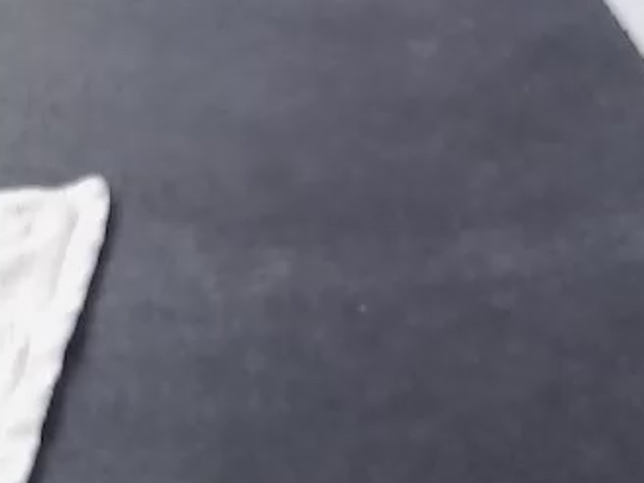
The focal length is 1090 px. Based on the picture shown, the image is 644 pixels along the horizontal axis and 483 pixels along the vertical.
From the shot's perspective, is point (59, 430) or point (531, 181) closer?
point (59, 430)

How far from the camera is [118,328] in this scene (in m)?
0.423

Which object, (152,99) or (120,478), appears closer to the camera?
(120,478)

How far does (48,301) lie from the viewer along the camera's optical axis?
0.432 metres

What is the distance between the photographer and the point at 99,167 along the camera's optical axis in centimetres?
52.7

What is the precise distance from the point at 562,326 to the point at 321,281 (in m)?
0.101

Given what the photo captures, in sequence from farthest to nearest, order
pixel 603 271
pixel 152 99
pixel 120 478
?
pixel 152 99 > pixel 603 271 > pixel 120 478

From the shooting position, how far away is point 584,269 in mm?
454

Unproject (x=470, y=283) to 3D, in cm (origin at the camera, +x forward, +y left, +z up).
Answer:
(44.8, -6.1, -1.8)

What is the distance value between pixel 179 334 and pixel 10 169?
6.36 inches

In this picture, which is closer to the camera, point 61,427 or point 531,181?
point 61,427

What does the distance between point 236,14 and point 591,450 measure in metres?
0.418

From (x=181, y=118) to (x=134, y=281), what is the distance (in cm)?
14.3

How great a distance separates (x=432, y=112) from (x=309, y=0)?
17.2 cm

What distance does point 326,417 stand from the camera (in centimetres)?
38.3

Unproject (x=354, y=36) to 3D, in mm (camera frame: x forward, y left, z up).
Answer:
(654, -20, 125)

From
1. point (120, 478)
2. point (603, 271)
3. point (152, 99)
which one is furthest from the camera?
point (152, 99)

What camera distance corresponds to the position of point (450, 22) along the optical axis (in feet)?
2.216

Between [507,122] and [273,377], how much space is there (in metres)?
0.231

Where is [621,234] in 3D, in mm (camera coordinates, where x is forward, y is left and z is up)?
(476, -135, 2)

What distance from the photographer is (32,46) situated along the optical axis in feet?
2.136

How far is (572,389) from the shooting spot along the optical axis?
1.286 ft

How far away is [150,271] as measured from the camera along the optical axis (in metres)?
0.454
